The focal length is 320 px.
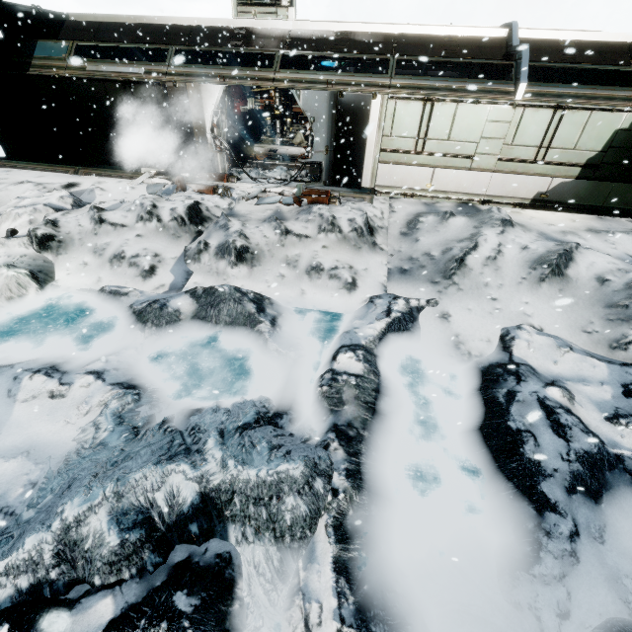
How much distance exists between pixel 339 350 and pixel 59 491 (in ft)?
14.3

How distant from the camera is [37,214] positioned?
8.40 m

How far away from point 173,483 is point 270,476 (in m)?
1.14

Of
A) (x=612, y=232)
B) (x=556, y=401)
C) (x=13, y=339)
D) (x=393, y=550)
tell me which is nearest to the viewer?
(x=393, y=550)

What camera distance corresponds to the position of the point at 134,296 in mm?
7184

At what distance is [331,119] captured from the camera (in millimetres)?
9883

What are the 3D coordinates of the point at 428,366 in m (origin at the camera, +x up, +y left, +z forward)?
(-0.98, -2.17, 6.11)

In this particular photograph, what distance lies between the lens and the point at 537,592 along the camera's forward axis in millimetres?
3379

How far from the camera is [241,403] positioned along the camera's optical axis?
16.3 ft

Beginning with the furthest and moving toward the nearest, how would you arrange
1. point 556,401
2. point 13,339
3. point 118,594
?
point 13,339
point 556,401
point 118,594

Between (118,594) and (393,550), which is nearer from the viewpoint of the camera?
(118,594)

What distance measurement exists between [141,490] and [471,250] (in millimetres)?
8136

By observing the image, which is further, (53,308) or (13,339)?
(53,308)

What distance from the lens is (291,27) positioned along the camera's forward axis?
11141 mm

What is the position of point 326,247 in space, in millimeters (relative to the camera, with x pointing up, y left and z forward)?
(1802, -272, 8297)

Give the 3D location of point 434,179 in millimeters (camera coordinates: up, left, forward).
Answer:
(4521, -3933, 10445)

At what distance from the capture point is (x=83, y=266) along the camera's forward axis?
7797 mm

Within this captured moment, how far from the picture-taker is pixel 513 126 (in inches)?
365

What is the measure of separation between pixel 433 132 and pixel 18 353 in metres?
11.8

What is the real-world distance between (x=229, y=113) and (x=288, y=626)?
22593mm

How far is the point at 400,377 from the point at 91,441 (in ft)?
16.4

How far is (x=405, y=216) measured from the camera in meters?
9.98

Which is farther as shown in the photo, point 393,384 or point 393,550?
point 393,384
